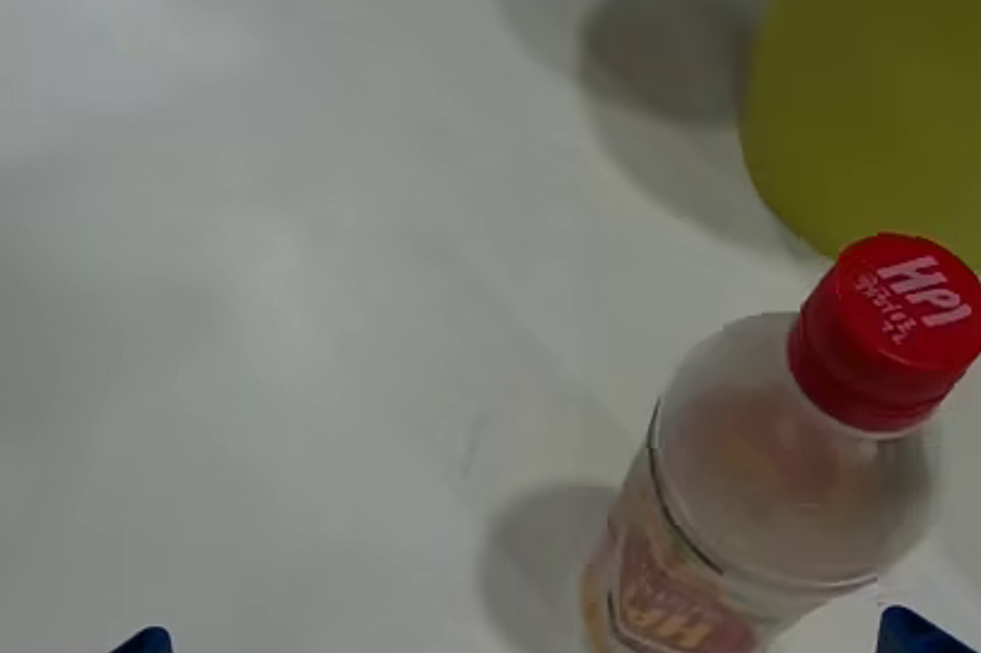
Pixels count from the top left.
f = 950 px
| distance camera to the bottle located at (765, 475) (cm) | 19 |
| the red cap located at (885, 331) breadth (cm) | 3 |
